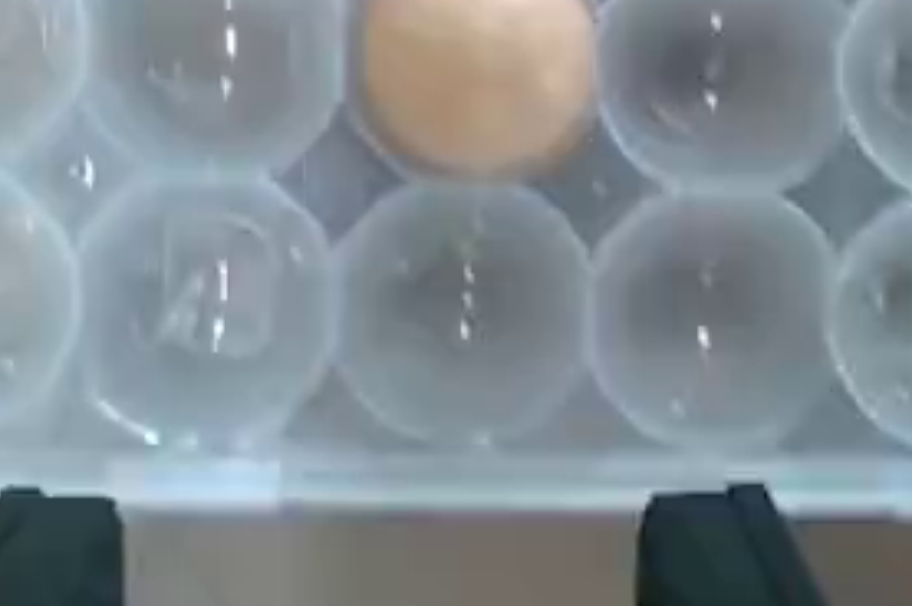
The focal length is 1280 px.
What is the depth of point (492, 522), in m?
0.262
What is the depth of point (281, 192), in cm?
23.5
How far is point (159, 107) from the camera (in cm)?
23.7
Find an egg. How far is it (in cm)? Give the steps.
Location: (479, 27)
Endpoints: (360, 55), (594, 55)
Size in the image = 594 - 360 = 234 px
Physical size: about 4.1 cm
Depth = focal length * physical size / size in the image = 1280 * 4.1 / 234 = 22.4 cm
